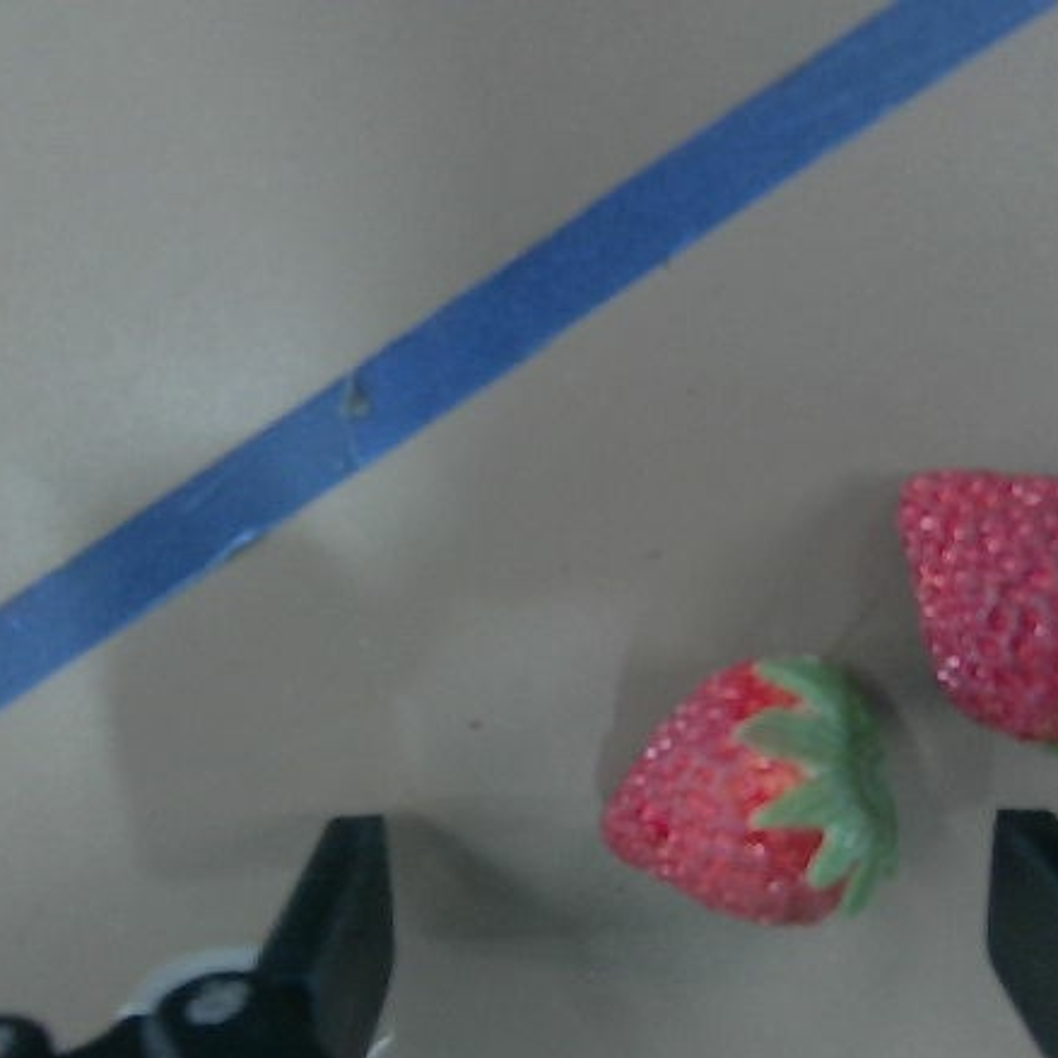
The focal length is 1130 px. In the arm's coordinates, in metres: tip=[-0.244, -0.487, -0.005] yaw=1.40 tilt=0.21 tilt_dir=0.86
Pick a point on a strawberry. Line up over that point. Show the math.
Strawberry: at (753, 806)
Going straight down, the gripper lands at: (691, 848)
Offset right in the image ≈ 0.000 m
Offset up in the image ≈ 0.022 m
Image right, in the arm's axes = (cos(yaw), sin(yaw)) = (cos(1.40), sin(1.40)) = (0.170, 0.985)
Image up, in the arm's axes = (-sin(yaw), cos(yaw)) = (-0.985, 0.170)
Move = offset right × image right + offset up × image up = 0.000 × (0.170, 0.985) + 0.022 × (-0.985, 0.170) = (-0.022, 0.004) m
Target = tip + move = (-0.244, -0.487) + (-0.022, 0.004) = (-0.266, -0.483) m
Length of the move = √((-0.022)² + 0.004²) = 0.022 m
Lined up before the move (within 0.02 m)? 0.022 ≥ 0.02, so no
